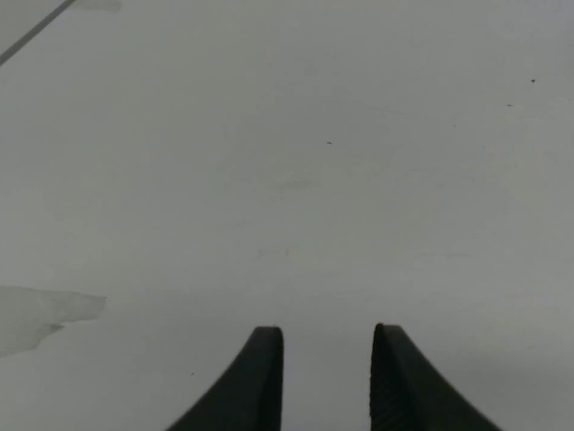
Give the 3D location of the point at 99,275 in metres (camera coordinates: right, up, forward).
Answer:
(-0.098, -0.031, 0.287)

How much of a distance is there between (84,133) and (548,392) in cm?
32.5

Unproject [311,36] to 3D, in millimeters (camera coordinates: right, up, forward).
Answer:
(22, 161, 492)

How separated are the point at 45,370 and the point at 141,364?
4.2 cm

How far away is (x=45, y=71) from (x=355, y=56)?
0.835ft

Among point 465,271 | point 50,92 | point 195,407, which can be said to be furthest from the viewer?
point 50,92

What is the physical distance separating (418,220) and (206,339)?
13.9 cm

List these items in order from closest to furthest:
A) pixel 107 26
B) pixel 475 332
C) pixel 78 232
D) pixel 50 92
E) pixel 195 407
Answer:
pixel 195 407 < pixel 475 332 < pixel 78 232 < pixel 50 92 < pixel 107 26

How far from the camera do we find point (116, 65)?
0.46 metres

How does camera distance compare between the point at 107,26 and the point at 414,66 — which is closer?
the point at 414,66

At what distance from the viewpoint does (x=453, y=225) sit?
1.013ft

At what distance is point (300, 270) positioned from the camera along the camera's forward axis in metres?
0.29

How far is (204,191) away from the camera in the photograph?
0.34 metres

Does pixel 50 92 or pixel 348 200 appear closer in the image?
pixel 348 200

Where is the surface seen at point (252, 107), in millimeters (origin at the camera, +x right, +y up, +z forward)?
(-26, 81, 406)

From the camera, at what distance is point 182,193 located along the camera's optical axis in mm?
334

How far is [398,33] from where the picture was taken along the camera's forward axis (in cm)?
49.6

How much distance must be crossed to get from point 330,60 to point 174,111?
0.468 feet

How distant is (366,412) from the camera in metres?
0.23

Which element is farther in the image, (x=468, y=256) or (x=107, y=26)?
(x=107, y=26)

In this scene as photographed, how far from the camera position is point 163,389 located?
0.779ft

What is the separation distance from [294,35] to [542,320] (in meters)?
0.34

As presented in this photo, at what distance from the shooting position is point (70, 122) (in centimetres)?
39.4
